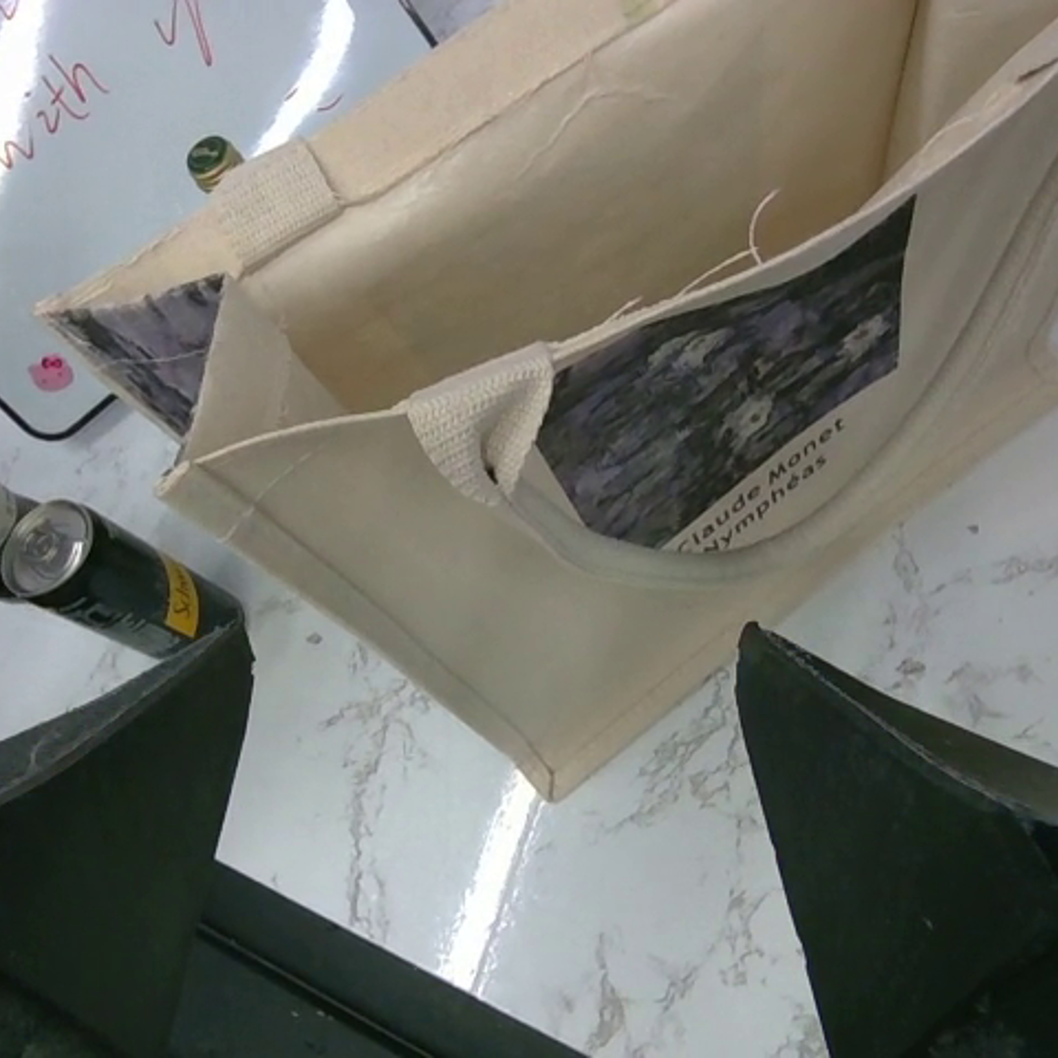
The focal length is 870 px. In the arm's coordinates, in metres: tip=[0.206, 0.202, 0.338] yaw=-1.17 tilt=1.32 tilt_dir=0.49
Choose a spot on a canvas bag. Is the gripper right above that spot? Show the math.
Canvas bag: at (552, 362)
Going straight down, the gripper lands at: (701, 837)
Offset right in the picture ≈ 0.005 m (measured parallel to the ground, though from here the point appears left of the landing spot)
Offset up in the picture ≈ 0.085 m
Picture right, in the arm's axes = (cos(yaw), sin(yaw)) = (cos(-1.17), sin(-1.17)) = (0.390, -0.921)
Picture up, in the arm's axes = (-sin(yaw), cos(yaw)) = (0.921, 0.390)
Move = offset right × picture right + offset up × picture up = 0.005 × (0.390, -0.921) + 0.085 × (0.921, 0.390) = (0.080, 0.029) m
New position = tip + move = (0.206, 0.202) + (0.080, 0.029) = (0.286, 0.231) m
Distance to move = √(0.080² + 0.029²) = 0.085 m
Lined up (within 0.02 m)? 0.085 ≥ 0.02, so no
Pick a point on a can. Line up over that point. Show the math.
Can: at (71, 563)
Going straight down, the gripper lands at: (701, 837)
Offset right in the picture ≈ -0.278 m
Offset up in the picture ≈ 0.125 m
Picture right, in the arm's axes = (cos(yaw), sin(yaw)) = (cos(-1.17), sin(-1.17)) = (0.390, -0.921)
Picture up, in the arm's axes = (-sin(yaw), cos(yaw)) = (0.921, 0.390)
Move = offset right × picture right + offset up × picture up = -0.278 × (0.390, -0.921) + 0.125 × (0.921, 0.390) = (0.007, 0.305) m
New position = tip + move = (0.206, 0.202) + (0.007, 0.305) = (0.213, 0.507) m
Distance to move = √(0.007² + 0.305²) = 0.305 m
Lined up to begin with (within 0.02 m)? 0.305 ≥ 0.02, so no
